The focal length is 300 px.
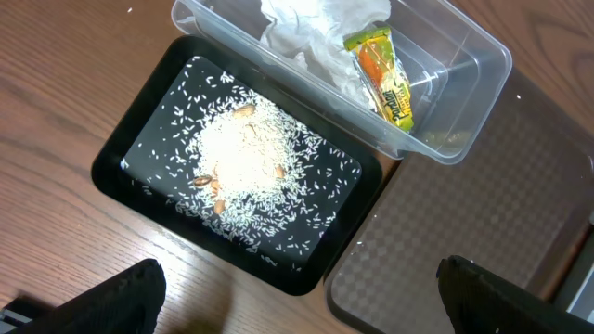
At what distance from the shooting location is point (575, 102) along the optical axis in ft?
1.450

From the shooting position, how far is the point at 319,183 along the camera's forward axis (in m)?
0.376

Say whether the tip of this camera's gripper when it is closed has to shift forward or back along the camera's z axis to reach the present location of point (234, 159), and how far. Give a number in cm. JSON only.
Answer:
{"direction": "forward", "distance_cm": 25.9}

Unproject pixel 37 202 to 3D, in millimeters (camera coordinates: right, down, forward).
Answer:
(-285, 38, 325)

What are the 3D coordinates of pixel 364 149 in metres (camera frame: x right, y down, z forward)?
(0.083, -0.023, 0.383)

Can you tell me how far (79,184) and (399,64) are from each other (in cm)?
38.5

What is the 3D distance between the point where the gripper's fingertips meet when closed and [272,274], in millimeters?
291

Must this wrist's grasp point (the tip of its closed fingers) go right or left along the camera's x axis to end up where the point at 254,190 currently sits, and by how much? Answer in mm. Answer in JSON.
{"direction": "left", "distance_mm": 52}

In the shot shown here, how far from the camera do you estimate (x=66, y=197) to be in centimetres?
32.9

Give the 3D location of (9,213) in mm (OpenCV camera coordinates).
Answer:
(-312, 50, 322)

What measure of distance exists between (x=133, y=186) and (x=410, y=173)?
34.1cm

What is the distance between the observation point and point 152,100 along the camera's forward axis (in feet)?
1.090

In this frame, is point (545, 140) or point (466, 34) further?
point (545, 140)

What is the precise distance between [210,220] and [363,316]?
0.240 m

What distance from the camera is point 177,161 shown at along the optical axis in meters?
0.344

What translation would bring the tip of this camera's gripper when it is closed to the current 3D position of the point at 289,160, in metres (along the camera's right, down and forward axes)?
(-0.011, -0.043, 0.271)

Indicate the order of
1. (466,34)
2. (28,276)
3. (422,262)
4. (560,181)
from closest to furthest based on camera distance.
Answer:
(466,34), (28,276), (422,262), (560,181)

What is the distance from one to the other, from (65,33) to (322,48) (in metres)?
0.275

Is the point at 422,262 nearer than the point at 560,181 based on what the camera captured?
Yes

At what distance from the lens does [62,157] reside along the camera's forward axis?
1.069 feet

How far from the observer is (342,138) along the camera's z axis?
37.6 cm

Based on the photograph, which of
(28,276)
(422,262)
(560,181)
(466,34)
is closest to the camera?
(466,34)

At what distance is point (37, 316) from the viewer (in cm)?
32.8

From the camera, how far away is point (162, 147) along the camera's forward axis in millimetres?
340

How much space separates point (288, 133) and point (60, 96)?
250mm

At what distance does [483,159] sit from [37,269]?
568 millimetres

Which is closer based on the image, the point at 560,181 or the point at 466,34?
the point at 466,34
